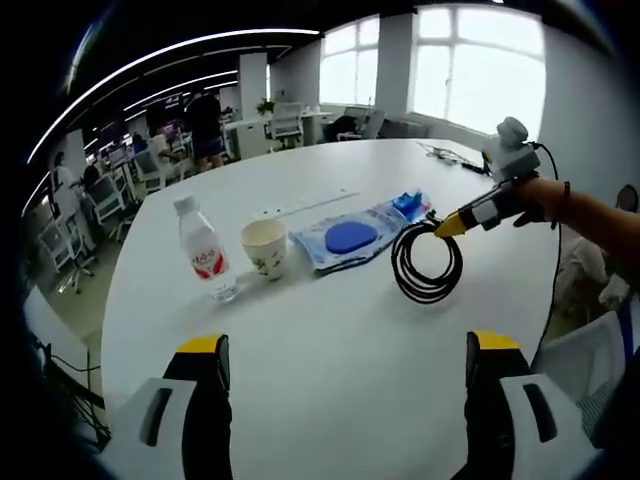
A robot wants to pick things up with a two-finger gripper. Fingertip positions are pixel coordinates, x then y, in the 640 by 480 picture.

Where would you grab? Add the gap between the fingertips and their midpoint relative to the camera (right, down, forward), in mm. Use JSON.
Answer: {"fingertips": [[421, 252], [450, 228]], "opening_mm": 83, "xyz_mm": [124, -10, 253]}

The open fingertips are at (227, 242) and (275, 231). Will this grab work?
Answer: No

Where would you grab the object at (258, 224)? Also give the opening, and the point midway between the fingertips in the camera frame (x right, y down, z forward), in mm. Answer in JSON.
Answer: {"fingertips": [[239, 254], [293, 240]], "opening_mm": 90, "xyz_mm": [-118, 0, 318]}

